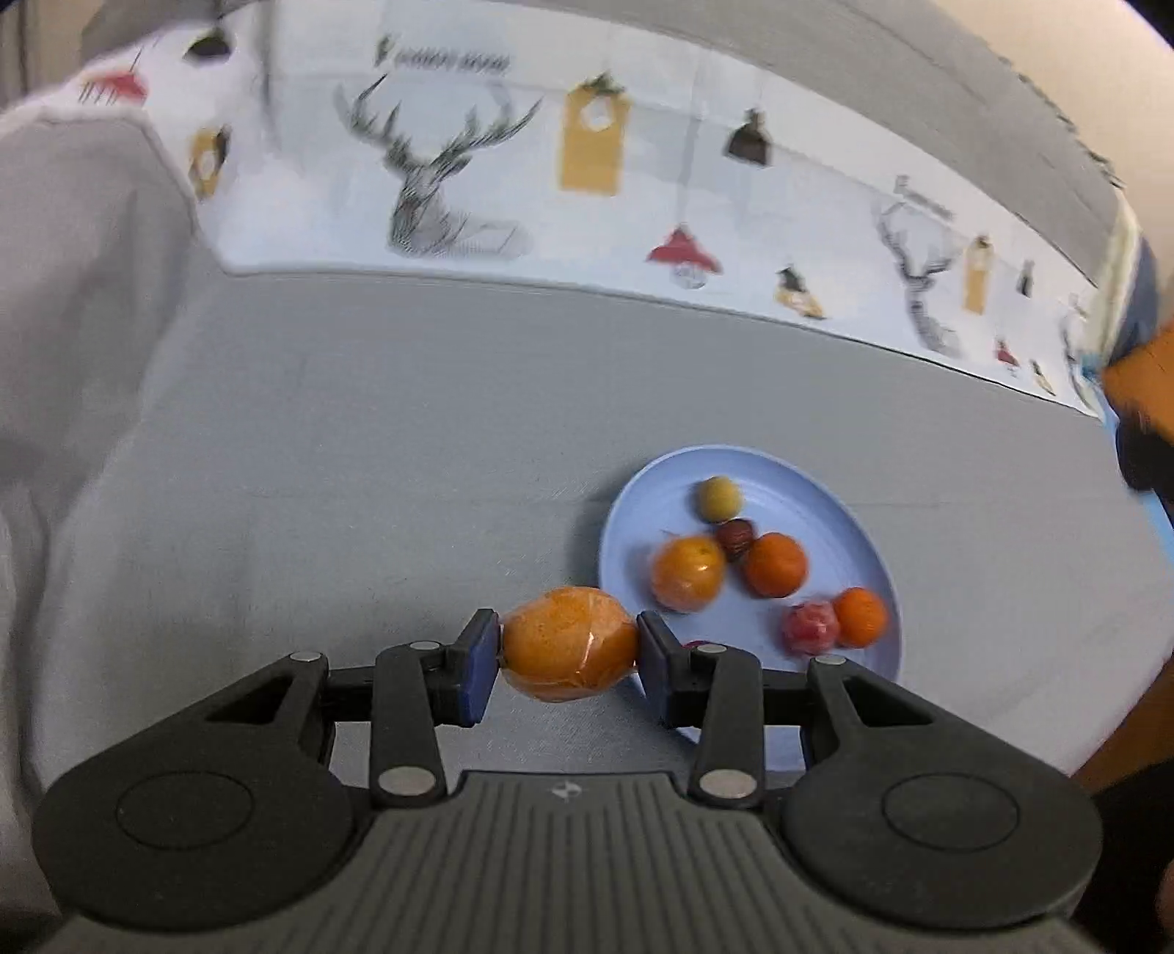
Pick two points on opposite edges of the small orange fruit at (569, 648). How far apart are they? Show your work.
Actual size ≈ 3.0 cm
Endpoints: (569, 586), (569, 699)
Apparent size = 699 - 586 = 113 px
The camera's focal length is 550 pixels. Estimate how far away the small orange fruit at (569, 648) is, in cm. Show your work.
Distance from the camera = focal length * actual size / apparent size = 550 * 3.0 / 113 = 14.6 cm
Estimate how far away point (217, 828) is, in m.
0.044
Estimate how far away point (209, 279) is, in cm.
32.9
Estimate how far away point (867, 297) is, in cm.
57.3
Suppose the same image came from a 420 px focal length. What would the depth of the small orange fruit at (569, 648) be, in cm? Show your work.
Distance from the camera = focal length * actual size / apparent size = 420 * 3.0 / 113 = 11.2 cm
